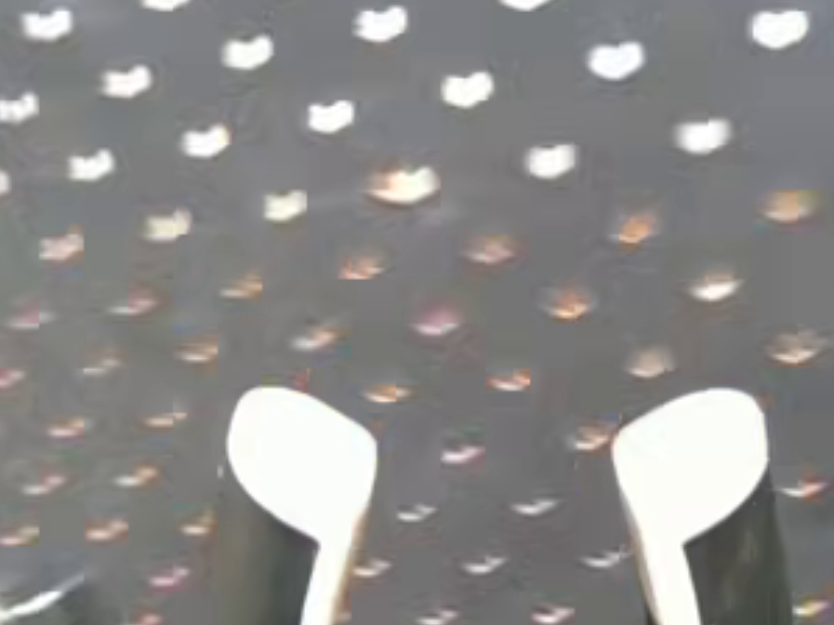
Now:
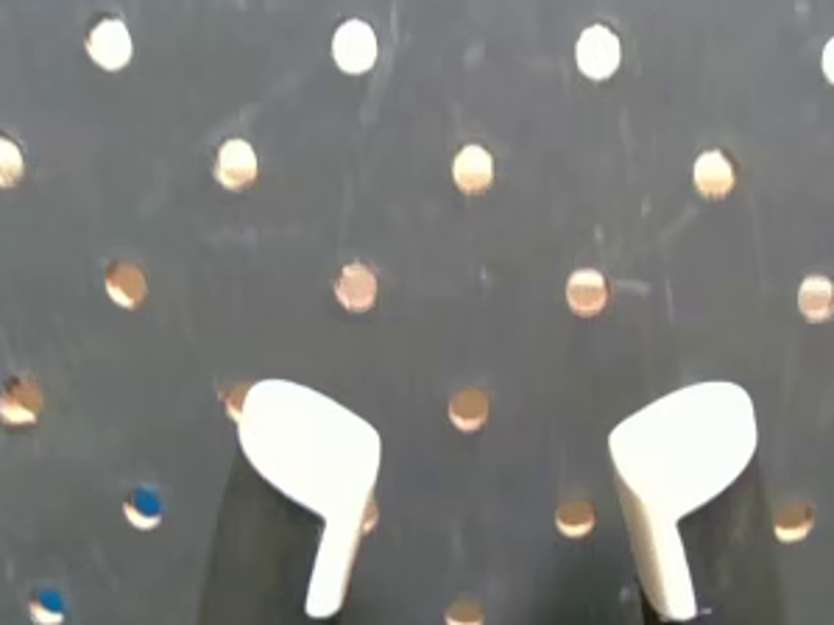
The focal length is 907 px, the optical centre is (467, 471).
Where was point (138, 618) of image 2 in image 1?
[536, 563]
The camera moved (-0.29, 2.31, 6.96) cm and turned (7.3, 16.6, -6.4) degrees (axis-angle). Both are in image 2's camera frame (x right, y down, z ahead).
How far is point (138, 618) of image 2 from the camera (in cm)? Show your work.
Same point in image 1: (536, 563)
Lens distortion: small
With the camera's turn undone = (536, 563) rotated by (-7.3, -16.6, 6.4) degrees = (251, 678)
Shift in x = 251 - 138 = 113 px
Pixels from centre = 251 - 467 = -216 px
Depth = (focal length * move right - pixels from centre * move ahead) / shift = (907 * (-0.29) - (-216) * 6.96) / 113 = (-263.03 - (-1503.36)) / 113 = 1240.33 / 113 = 11.0 cm
